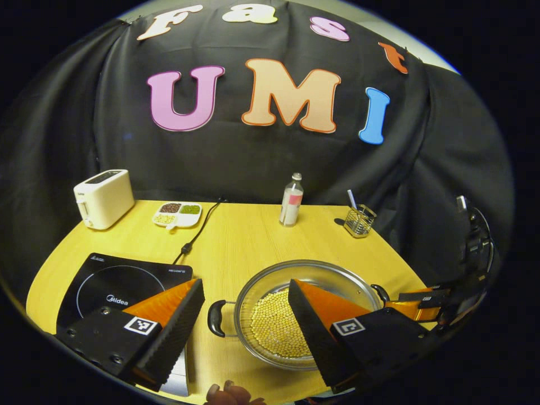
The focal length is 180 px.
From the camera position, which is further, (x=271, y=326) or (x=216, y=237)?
(x=216, y=237)

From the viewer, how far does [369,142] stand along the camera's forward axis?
24.86 inches

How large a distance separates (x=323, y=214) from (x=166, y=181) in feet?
2.11

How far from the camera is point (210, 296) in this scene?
0.29m

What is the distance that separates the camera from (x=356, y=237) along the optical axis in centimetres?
54.3

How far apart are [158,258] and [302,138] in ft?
2.04

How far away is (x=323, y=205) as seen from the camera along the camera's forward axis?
0.77 metres

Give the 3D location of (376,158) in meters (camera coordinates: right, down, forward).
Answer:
(0.472, -0.216, 0.674)

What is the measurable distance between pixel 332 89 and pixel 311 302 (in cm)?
71.2

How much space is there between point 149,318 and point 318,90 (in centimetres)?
73.6

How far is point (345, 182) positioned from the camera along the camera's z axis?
723mm

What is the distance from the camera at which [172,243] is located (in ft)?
1.37

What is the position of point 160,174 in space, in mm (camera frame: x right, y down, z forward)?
(-437, -132, 623)

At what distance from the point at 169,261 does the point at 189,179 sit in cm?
40.1

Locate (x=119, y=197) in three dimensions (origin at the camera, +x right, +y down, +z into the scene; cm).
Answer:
(-51.0, -2.5, 45.8)

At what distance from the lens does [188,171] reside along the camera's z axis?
0.63 m

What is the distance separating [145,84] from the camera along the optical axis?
42.3 centimetres

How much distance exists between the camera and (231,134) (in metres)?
0.58

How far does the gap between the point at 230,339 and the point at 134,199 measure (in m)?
0.71

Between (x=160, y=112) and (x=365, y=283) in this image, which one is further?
(x=160, y=112)

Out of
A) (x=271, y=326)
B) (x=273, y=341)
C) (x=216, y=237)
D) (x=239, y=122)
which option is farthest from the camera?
(x=239, y=122)

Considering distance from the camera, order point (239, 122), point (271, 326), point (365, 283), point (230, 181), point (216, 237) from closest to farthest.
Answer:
point (271, 326)
point (365, 283)
point (216, 237)
point (239, 122)
point (230, 181)

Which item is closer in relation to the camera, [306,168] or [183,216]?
[183,216]
